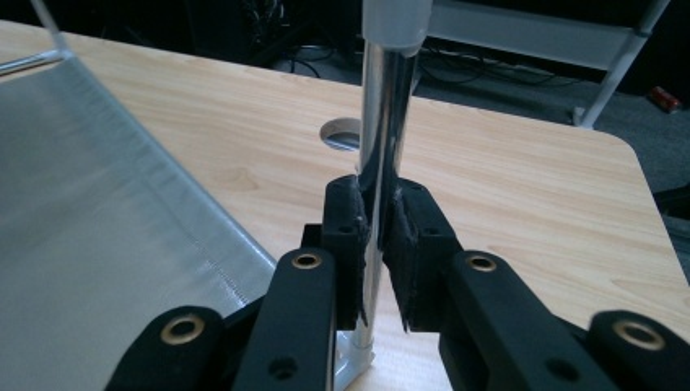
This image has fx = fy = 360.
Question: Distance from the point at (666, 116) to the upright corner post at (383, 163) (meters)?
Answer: about 2.039 m

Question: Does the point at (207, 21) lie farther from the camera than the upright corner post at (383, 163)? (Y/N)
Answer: Y

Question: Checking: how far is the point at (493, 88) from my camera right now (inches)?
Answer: about 65.4 in

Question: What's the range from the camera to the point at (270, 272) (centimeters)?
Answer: about 22.0 cm

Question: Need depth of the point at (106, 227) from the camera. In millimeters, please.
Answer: about 240 mm

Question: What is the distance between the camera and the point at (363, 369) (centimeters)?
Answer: about 18.1 cm

